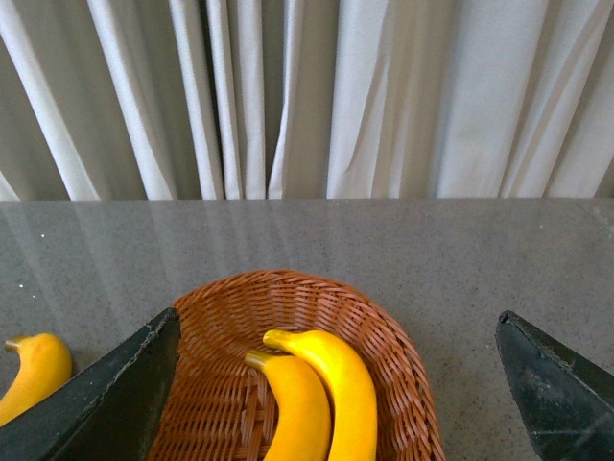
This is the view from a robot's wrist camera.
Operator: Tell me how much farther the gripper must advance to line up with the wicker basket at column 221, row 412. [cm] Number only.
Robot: 12.4
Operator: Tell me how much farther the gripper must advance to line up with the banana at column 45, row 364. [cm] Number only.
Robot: 15.4
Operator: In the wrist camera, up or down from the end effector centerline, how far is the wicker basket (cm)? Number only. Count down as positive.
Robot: +21.7
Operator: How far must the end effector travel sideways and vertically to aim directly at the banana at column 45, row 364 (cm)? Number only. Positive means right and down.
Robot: [-23.9, +19.6]
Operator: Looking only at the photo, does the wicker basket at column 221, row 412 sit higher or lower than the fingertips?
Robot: lower
